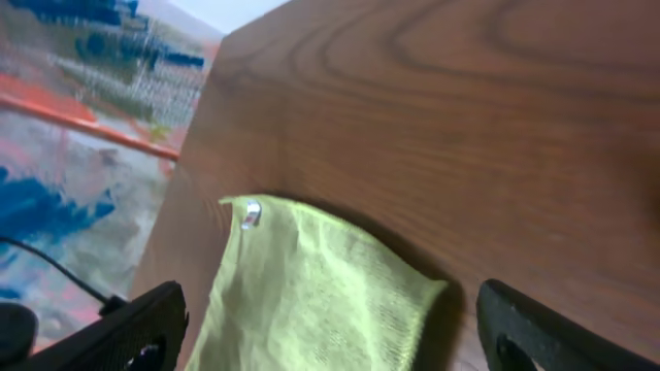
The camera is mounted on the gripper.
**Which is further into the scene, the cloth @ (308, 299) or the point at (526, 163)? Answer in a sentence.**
The cloth @ (308, 299) lies farther out.

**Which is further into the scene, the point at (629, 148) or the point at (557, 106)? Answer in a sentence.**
The point at (557, 106) lies farther out.

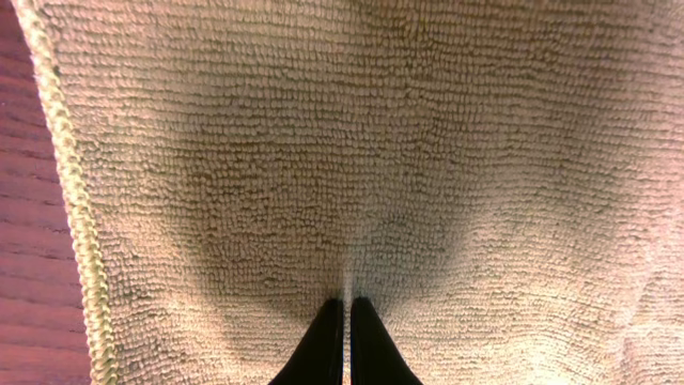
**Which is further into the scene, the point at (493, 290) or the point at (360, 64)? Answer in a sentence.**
The point at (493, 290) lies farther out.

